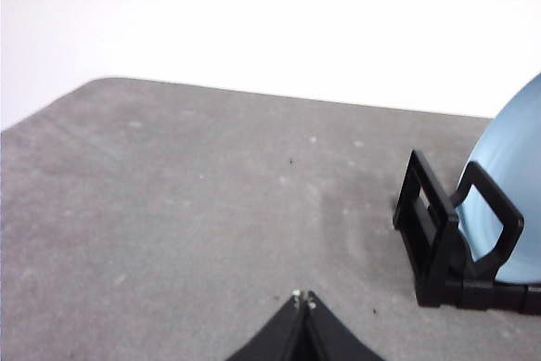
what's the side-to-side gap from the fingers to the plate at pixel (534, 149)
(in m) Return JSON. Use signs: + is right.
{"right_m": 0.206}
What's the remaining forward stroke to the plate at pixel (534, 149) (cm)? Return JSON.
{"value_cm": 26.1}
